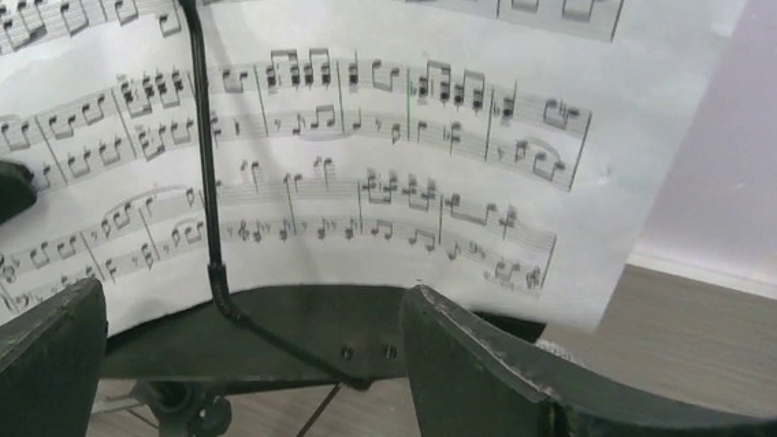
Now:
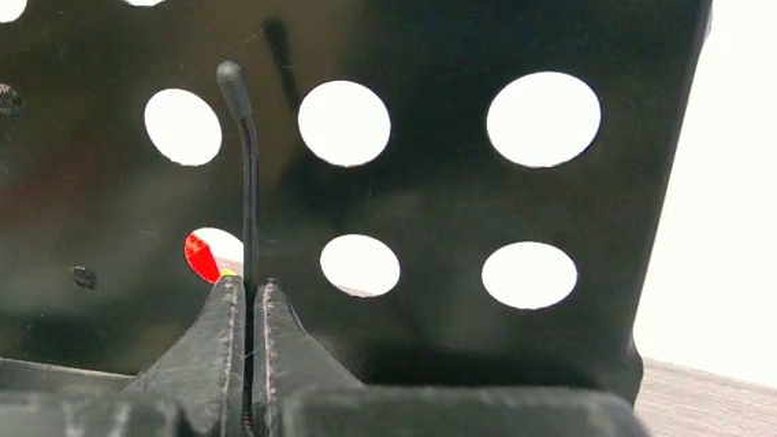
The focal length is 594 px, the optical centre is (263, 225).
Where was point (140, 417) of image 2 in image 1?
on the gripper
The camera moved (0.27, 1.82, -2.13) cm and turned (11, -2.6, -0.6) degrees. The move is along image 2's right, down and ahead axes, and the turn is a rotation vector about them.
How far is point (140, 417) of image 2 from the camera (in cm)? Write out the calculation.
In image 1: it moves with the camera, so can't triangulate
Estimated depth ~ 3.4 cm
